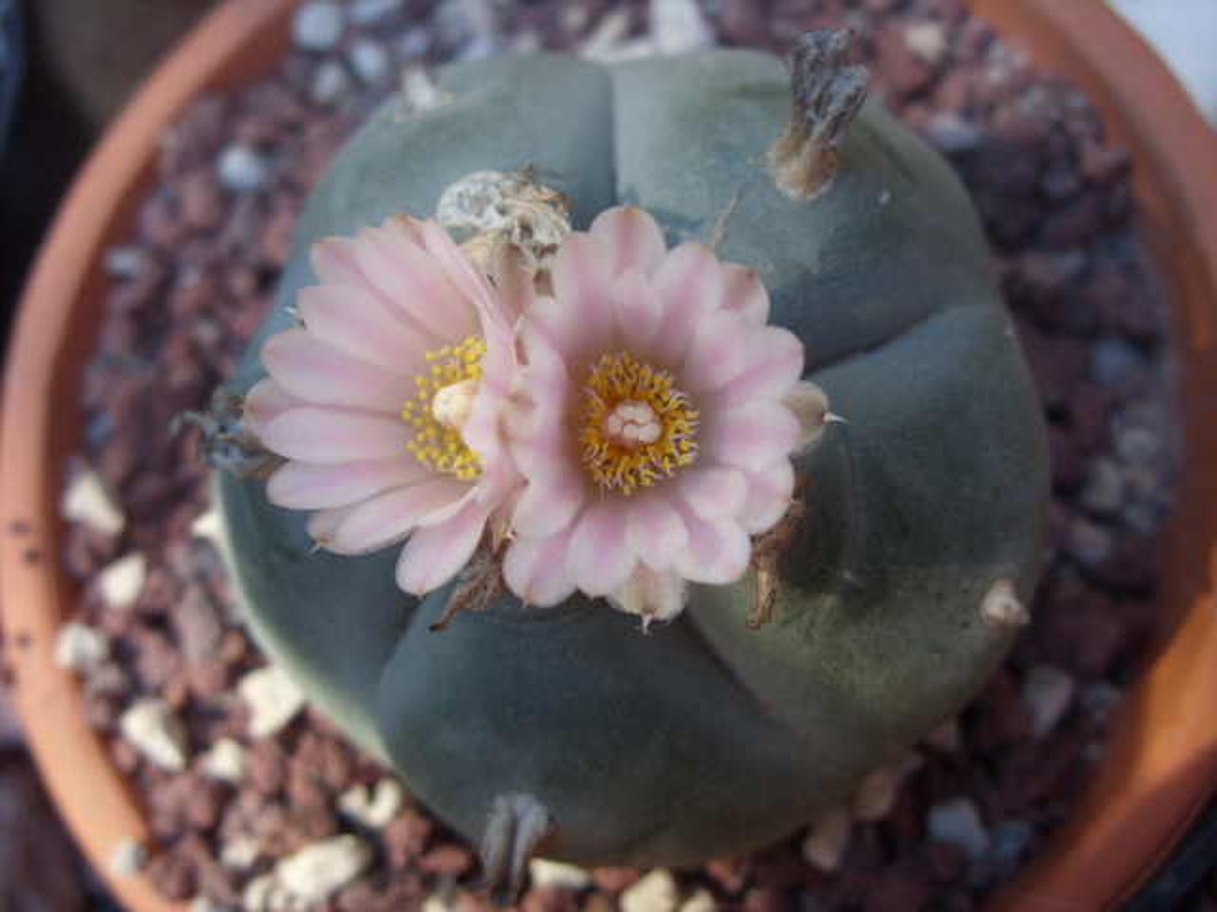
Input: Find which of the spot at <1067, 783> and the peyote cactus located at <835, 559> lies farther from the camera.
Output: The spot at <1067, 783> sits farther back.
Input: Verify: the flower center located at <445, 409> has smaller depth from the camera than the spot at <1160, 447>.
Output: yes
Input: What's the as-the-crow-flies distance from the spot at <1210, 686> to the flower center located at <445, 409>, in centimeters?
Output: Just about 10.1cm.
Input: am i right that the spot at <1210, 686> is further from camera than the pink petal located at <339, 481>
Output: yes
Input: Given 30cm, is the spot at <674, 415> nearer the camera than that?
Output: yes
